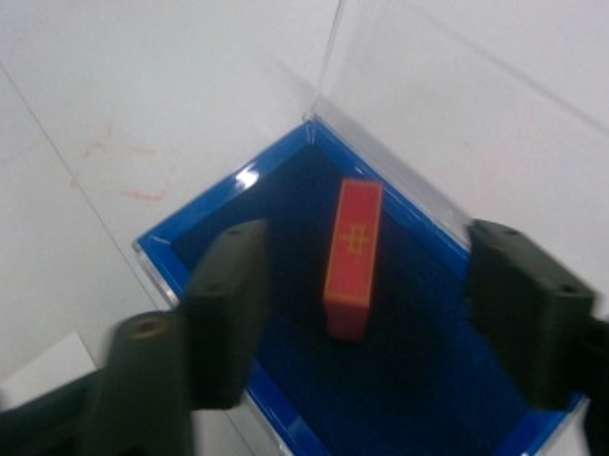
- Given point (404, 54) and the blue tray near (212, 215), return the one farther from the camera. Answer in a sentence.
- Between point (404, 54) and the blue tray near (212, 215), the more distant from the lens is point (404, 54).
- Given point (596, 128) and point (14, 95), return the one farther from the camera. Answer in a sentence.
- Between point (596, 128) and point (14, 95), the more distant from the lens is point (14, 95).
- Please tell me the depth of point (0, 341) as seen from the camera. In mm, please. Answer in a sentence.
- Seen from the camera, point (0, 341) lies at a depth of 155 mm.
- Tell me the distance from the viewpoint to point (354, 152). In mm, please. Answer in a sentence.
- Point (354, 152) appears at a camera distance of 156 mm.
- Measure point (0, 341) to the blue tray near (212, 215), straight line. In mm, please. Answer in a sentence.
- The vector from point (0, 341) to the blue tray near (212, 215) has a length of 88 mm.
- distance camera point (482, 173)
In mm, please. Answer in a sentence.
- Measured from the camera, point (482, 173) is 168 mm away.
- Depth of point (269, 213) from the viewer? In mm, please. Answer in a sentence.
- Point (269, 213) appears at a camera distance of 150 mm.
